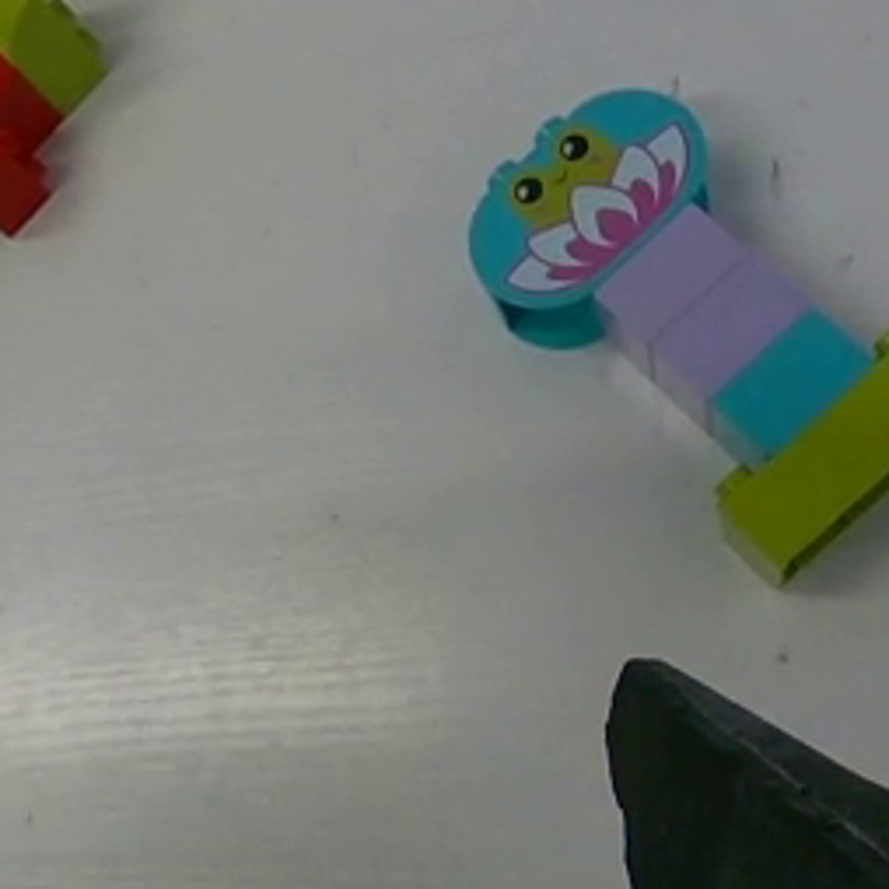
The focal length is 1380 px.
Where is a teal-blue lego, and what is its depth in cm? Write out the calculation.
Pixel: (810, 362)
Edge pixels: (725, 445), (845, 333)
Size in the image = √((845 − 725)² + (445 − 333)²) = 164 px
Real size ≈ 3.5 cm
Depth = focal length × real size / size in the image = 1380 × 3.5 / 164 = 29.5 cm
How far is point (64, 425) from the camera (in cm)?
40.0
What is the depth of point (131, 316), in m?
0.400
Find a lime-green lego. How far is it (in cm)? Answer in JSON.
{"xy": [785, 509], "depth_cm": 29.9}
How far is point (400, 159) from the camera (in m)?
0.382
